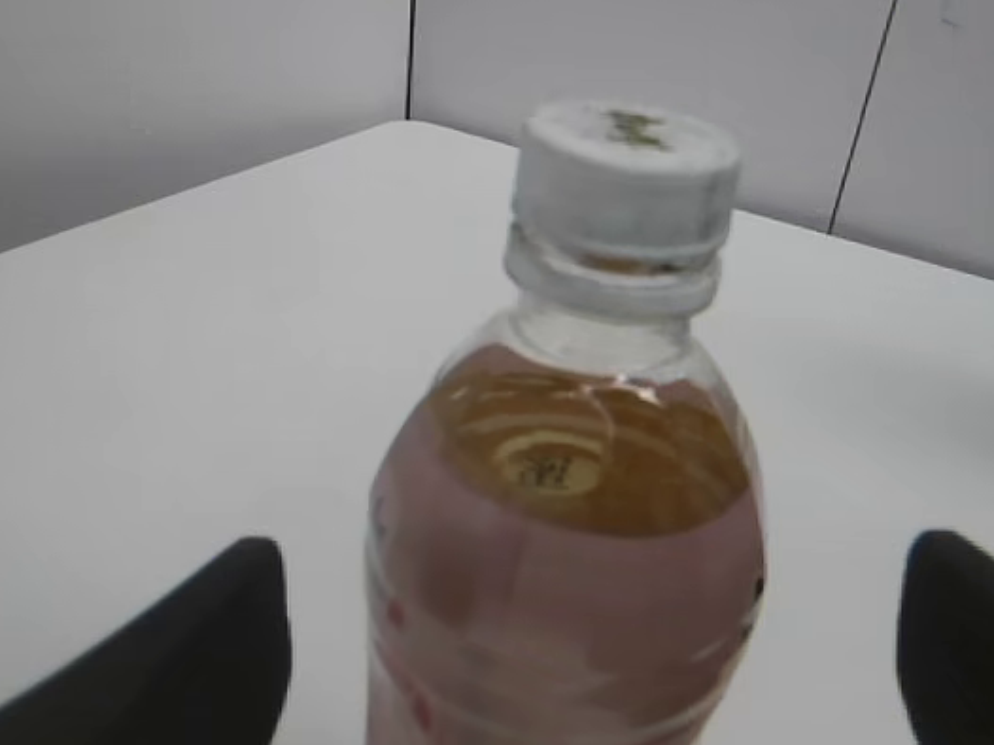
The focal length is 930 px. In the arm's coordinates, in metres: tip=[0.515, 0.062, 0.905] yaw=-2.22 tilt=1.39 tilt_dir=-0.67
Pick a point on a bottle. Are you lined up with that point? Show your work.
Bottle: pixel (565, 607)
Spot straight below the gripper: (595, 603)
Gap right in the picture ~ -0.005 m
Gap up in the picture ~ -0.007 m
Picture right, in the arm's axes = (cos(yaw), sin(yaw)) = (cos(-2.22), sin(-2.22)) = (-0.605, -0.797)
Picture up, in the arm's axes = (-sin(yaw), cos(yaw)) = (0.797, -0.605)
Move = gap right * picture right + gap up * picture up = -0.005 * (-0.605, -0.797) + (-0.007) * (0.797, -0.605) = (-0.003, 0.008) m
Target = tip + move = (0.515, 0.062) + (-0.003, 0.008) = (0.512, 0.070) m
Distance to move = sqrt((-0.003)**2 + 0.008**2) = 0.009 m
Lined up (within 0.02 m)? 0.009 < 0.02, so yes
